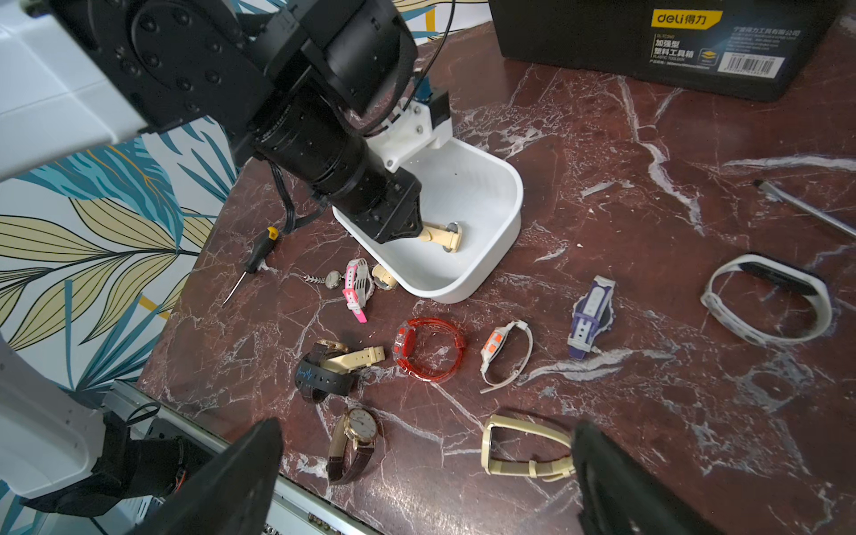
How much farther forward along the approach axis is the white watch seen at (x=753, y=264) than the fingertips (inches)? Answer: 6.0 inches
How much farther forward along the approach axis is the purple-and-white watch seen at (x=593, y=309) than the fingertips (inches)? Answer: 5.9 inches
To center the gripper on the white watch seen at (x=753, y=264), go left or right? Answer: Right
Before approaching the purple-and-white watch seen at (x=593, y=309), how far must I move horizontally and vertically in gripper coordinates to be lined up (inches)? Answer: 5.7 inches right, 2.3 inches down
